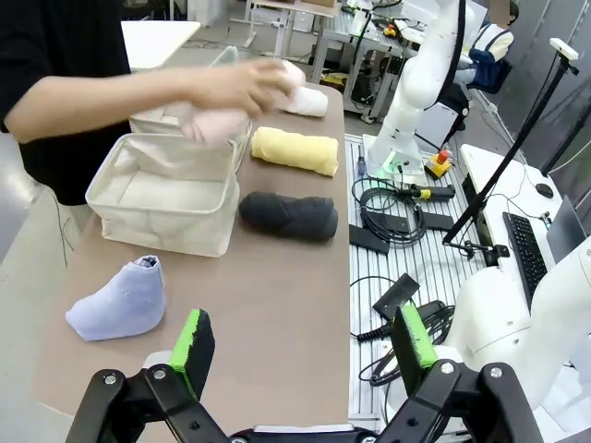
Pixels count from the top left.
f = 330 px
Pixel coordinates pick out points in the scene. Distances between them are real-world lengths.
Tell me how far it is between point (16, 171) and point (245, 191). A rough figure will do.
Around 2158 mm
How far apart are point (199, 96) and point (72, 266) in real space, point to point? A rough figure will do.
Around 448 mm
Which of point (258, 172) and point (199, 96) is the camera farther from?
Point (258, 172)
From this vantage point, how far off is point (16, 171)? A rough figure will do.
Around 1792 mm
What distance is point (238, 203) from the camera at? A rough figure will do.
Around 769 mm
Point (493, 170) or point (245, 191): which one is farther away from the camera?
Point (493, 170)
